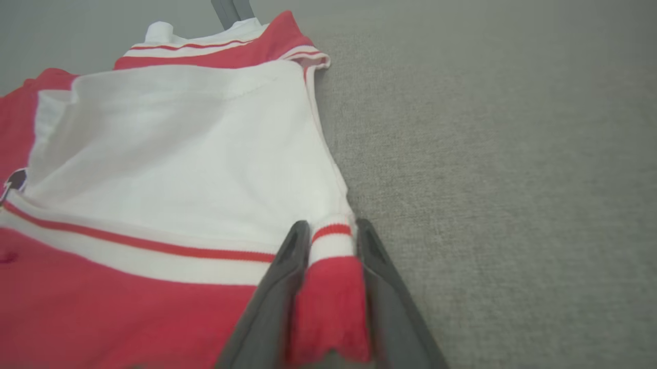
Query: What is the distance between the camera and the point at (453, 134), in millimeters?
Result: 111 mm.
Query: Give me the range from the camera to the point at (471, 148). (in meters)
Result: 0.105 m.
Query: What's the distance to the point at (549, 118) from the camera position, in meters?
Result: 0.106 m.
